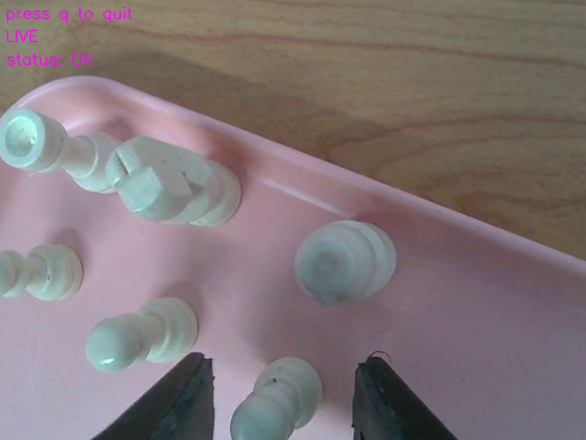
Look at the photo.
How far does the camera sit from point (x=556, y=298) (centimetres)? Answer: 9.2 cm.
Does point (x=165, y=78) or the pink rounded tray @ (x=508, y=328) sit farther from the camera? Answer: Point (x=165, y=78).
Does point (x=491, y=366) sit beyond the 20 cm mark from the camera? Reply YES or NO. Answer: NO.
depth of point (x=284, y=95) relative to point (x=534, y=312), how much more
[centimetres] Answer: 2.1 cm.
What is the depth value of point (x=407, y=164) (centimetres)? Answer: 10.6 cm.
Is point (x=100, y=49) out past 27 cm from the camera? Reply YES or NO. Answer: NO.
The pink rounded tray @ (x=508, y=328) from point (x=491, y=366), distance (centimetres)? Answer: 0.9 cm.
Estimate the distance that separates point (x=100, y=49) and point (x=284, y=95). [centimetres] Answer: 6.1 cm.
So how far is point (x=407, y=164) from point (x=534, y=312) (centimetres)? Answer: 4.2 cm.
